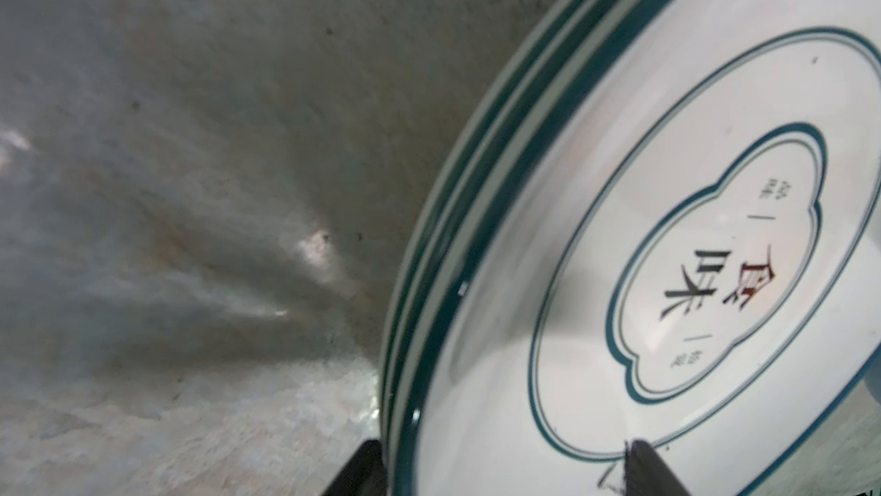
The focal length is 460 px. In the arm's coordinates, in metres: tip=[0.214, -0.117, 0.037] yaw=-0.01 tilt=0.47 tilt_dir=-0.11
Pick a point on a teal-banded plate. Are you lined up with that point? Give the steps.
Teal-banded plate: at (723, 161)
Where the gripper would land: (490, 440)
Offset right in the image ≈ 0.063 m
Offset up in the image ≈ 0.046 m
Image right, in the arm's axes = (cos(yaw), sin(yaw)) = (cos(-0.01), sin(-0.01)) = (1.000, -0.010)
Image up, in the arm's axes = (-sin(yaw), cos(yaw)) = (0.010, 1.000)
Move = offset right · image right + offset up · image up = 0.063 · (1.000, -0.010) + 0.046 · (0.010, 1.000) = (0.063, 0.045) m
Target = tip + move = (0.214, -0.117) + (0.063, 0.045) = (0.277, -0.072) m
Distance to move = √(0.063² + 0.045²) = 0.077 m
Lined up (within 0.02 m)? 0.077 ≥ 0.02, so no
